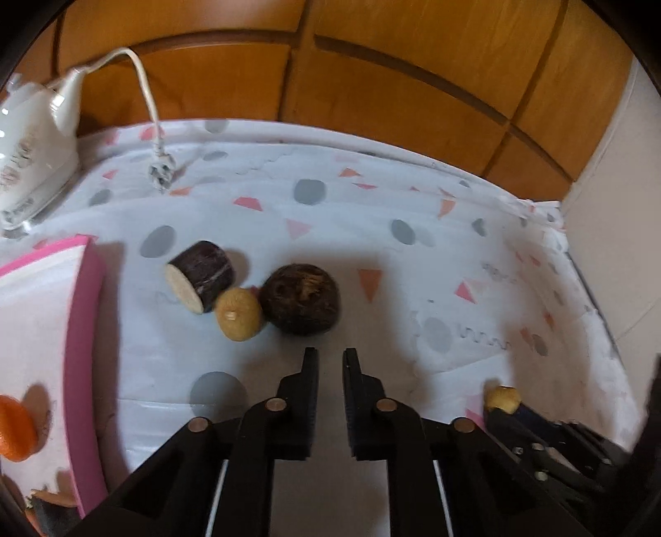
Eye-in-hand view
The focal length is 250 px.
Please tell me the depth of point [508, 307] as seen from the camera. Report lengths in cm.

22.9 cm

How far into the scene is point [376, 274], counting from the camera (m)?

0.200 m

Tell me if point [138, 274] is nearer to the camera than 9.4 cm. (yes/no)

No

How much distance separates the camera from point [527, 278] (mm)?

282 mm

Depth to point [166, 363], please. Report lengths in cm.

11.3 cm

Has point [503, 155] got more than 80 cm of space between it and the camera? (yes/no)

No

